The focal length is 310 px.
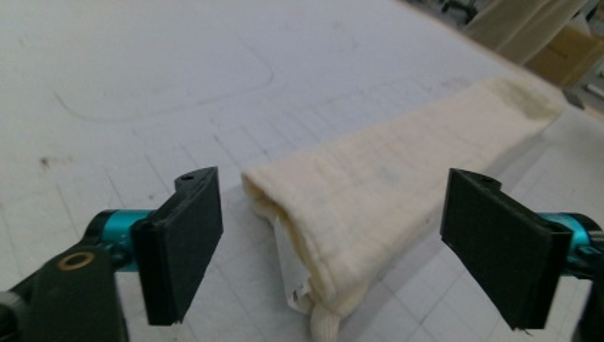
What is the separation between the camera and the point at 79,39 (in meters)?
0.218

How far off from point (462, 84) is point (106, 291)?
364 millimetres

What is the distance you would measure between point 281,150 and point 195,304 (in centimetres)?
10.0

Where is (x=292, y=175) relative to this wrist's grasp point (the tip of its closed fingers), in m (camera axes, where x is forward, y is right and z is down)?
(0.039, -0.014, -0.005)

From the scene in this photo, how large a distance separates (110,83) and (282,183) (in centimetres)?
13.6

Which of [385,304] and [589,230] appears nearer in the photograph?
[589,230]

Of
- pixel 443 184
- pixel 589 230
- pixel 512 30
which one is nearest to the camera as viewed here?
pixel 589 230

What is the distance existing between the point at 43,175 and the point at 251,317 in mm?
115

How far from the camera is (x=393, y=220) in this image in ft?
0.498

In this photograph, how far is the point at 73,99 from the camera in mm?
178

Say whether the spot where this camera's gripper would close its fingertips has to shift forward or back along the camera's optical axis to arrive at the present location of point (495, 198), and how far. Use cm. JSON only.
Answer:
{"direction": "back", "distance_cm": 3.3}

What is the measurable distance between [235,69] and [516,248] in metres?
0.221

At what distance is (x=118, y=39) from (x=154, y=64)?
0.041 metres

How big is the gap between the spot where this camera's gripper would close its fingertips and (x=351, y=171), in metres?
0.061

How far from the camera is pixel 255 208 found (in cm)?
15.3

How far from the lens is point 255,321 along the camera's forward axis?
0.121 meters

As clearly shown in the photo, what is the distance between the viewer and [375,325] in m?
0.131

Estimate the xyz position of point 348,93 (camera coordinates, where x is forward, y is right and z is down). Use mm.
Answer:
(257, 38, -65)

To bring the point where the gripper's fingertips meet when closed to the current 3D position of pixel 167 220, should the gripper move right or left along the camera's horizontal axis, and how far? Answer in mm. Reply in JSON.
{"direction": "left", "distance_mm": 39}

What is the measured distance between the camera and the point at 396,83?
0.294 meters

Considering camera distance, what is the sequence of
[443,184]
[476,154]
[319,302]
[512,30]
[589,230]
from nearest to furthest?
[589,230], [319,302], [443,184], [476,154], [512,30]

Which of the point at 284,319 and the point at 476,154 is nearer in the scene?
the point at 284,319

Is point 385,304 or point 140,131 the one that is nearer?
point 385,304

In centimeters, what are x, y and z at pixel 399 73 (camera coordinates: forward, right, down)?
(31.0, 9.8, -9.8)

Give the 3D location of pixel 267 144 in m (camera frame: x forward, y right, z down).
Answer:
(0.191, -0.022, -0.016)

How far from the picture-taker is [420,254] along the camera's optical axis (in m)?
0.163

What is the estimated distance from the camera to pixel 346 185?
0.539 feet
